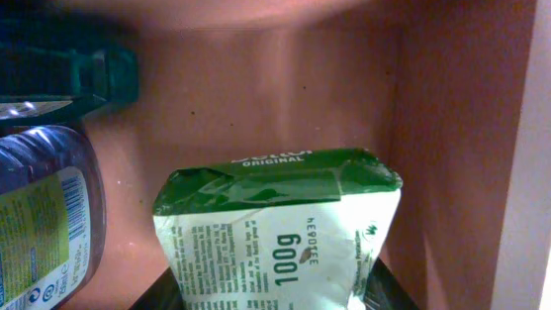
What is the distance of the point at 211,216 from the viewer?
6.3 centimetres

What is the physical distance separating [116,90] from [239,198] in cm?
9.0

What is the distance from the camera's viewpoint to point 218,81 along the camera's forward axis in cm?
14.5

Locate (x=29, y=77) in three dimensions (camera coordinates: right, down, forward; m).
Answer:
(-0.070, -0.022, 0.087)

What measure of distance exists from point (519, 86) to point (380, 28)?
3.21 inches

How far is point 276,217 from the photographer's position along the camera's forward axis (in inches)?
2.49

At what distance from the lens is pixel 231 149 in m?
0.151

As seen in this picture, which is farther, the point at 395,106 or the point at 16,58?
the point at 395,106

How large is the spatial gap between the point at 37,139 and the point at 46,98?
45 millimetres

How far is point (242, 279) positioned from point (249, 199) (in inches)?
0.69

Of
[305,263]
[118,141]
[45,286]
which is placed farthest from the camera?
[118,141]

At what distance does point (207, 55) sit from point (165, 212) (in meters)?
0.098

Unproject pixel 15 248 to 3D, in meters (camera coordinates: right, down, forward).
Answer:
(-0.087, 0.031, 0.101)

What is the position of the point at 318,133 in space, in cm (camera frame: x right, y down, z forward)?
(1.9, -1.0, 14.8)

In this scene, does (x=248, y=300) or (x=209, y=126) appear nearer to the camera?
(x=248, y=300)

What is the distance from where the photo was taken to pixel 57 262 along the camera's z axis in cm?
12.2

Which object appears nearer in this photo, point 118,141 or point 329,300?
point 329,300

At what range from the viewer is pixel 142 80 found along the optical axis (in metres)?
0.145

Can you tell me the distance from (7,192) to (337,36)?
13.8 centimetres

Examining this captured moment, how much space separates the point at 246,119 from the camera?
148 mm

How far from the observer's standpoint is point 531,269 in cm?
6.5

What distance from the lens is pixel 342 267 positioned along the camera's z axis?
0.220 feet

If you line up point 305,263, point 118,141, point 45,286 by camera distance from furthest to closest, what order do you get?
point 118,141 > point 45,286 > point 305,263
